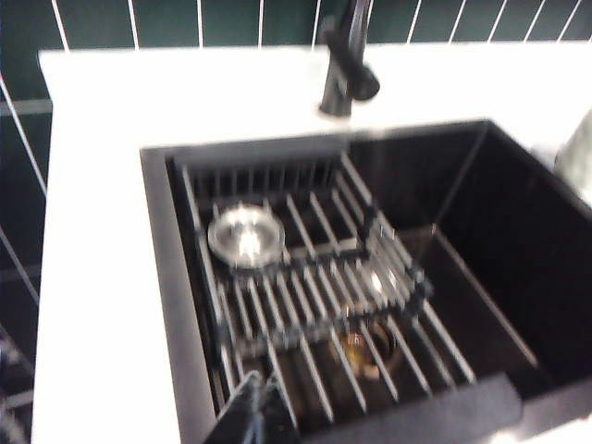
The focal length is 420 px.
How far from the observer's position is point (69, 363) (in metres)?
0.289

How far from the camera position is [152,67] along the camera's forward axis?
0.524 meters

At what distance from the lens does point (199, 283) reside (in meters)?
0.382

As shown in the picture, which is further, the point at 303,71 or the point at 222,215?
the point at 303,71

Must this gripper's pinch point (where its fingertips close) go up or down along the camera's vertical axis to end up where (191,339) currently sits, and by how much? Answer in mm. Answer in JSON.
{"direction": "down", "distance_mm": 48}

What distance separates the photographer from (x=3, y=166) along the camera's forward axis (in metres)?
0.554

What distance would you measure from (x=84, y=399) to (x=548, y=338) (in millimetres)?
544

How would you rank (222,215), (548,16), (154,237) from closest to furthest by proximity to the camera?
1. (154,237)
2. (222,215)
3. (548,16)

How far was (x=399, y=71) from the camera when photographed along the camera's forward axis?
2.156 feet

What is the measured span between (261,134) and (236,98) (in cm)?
8.9

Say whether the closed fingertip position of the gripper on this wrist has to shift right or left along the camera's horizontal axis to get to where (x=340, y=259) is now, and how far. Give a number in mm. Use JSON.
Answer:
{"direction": "right", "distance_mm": 52}

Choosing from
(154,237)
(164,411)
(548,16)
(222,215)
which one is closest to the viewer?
(164,411)

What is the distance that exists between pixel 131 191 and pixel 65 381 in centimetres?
19.4

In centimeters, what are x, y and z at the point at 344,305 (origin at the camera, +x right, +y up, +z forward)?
(4.4, -8.9, 45.1)

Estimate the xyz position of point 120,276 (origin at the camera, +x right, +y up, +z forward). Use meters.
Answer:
(-0.149, -0.043, 0.344)

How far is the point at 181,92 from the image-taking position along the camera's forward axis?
1.824ft

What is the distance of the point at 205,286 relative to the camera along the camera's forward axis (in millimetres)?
366

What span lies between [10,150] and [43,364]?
37.7 cm

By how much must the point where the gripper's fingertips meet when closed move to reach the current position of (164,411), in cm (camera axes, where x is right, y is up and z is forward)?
(-8.2, -8.5, 18.0)

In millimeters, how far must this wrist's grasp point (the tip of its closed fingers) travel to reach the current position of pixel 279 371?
324

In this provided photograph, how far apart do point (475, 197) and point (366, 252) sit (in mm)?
255

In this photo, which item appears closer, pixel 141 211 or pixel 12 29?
pixel 141 211

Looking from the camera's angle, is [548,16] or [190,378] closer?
[190,378]

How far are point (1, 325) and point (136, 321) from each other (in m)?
0.617

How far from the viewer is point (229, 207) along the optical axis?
1.698 ft

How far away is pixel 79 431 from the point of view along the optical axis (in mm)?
260

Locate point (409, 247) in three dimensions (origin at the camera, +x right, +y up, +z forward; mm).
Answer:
(176, -40, 700)
